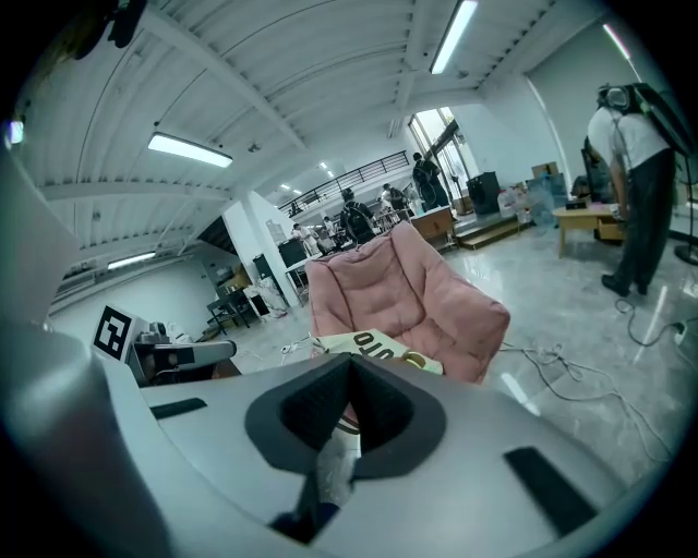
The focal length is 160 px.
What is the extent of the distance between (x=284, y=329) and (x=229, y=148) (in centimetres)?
289.9

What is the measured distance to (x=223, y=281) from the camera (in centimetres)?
401.4

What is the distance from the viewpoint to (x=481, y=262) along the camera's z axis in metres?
1.770

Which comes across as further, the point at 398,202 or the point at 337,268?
the point at 398,202

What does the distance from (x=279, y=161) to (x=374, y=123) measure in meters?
1.889

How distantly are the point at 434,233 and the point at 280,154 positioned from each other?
119.94 inches

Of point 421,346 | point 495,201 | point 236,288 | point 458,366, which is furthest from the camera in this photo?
point 236,288

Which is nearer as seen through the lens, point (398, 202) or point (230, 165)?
point (230, 165)

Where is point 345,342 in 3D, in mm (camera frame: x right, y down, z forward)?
(-17, 220, 518)

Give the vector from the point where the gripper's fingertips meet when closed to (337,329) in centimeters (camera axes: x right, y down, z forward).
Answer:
(-4.5, 16.7, 54.3)

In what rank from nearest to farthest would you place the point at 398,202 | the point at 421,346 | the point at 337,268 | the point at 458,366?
1. the point at 458,366
2. the point at 421,346
3. the point at 337,268
4. the point at 398,202

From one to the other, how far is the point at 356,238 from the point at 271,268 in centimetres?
205.8

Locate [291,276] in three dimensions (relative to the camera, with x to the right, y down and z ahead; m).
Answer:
(-1.236, 0.011, 3.356)

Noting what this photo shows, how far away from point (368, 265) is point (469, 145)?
14.945 feet

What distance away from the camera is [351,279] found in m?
0.845

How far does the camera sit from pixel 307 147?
2.493 m

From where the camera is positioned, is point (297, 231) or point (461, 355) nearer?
point (461, 355)

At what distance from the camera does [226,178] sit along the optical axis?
7.780ft

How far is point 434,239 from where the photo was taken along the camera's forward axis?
2633mm

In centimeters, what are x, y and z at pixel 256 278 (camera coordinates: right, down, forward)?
(-217.8, 6.3, 353.6)

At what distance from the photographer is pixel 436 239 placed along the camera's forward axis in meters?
2.628

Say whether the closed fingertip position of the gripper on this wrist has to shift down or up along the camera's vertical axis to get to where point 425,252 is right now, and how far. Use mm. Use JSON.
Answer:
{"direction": "up", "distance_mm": 161}

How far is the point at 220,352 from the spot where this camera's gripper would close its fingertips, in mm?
169

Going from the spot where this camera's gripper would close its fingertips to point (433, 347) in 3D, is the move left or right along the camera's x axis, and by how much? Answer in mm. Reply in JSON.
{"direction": "right", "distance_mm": 318}

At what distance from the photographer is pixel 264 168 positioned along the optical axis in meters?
2.657

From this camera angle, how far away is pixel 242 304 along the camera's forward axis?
11.680 ft

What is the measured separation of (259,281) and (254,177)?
83.42 inches
